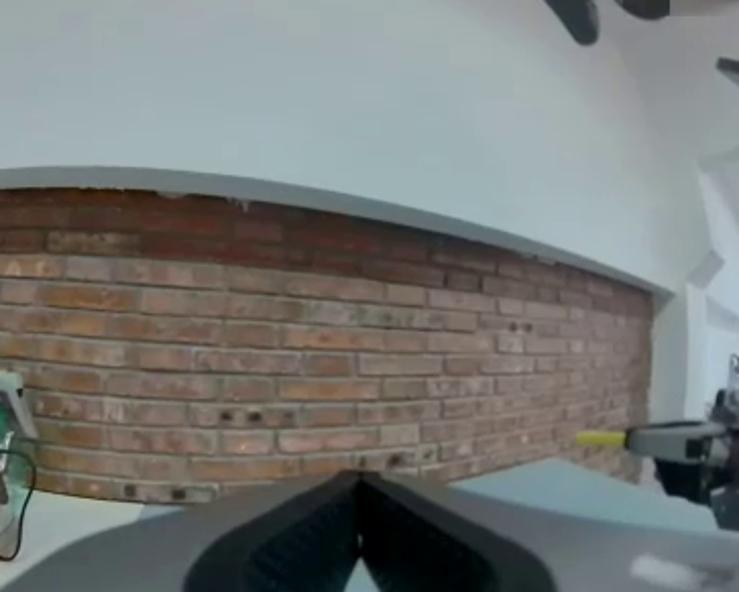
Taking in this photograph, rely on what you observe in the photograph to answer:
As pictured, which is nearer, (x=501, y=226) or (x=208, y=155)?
(x=208, y=155)

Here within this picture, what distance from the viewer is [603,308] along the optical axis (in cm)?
109.8

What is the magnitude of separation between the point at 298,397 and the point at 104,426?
413 millimetres

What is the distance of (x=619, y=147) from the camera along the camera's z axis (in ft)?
3.557

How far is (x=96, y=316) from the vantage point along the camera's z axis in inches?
19.36

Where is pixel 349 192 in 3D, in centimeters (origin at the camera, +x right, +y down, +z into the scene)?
(-3.8, -19.9, 58.0)

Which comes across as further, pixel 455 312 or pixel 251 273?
pixel 455 312

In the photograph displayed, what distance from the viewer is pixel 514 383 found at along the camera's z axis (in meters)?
0.858

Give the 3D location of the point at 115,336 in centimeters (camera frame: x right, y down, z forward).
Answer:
(-50.5, 7.1, 50.2)

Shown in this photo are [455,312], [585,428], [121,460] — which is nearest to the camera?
[121,460]

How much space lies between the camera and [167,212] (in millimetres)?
571

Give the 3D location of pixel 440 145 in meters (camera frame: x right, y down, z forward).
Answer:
(0.164, -0.348, 0.679)

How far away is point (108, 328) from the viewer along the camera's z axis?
0.498 metres

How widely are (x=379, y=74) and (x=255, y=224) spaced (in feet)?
1.475

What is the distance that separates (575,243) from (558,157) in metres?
0.276

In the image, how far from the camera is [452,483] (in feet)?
2.402

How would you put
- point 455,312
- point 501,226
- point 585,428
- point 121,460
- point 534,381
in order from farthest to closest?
point 585,428
point 534,381
point 455,312
point 501,226
point 121,460

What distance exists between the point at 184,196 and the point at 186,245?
110mm

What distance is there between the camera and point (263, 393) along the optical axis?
0.598 metres

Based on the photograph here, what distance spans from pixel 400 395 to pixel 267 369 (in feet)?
1.039

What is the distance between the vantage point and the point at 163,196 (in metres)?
0.571

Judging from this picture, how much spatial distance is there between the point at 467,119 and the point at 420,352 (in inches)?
23.77

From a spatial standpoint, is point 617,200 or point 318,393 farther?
point 617,200
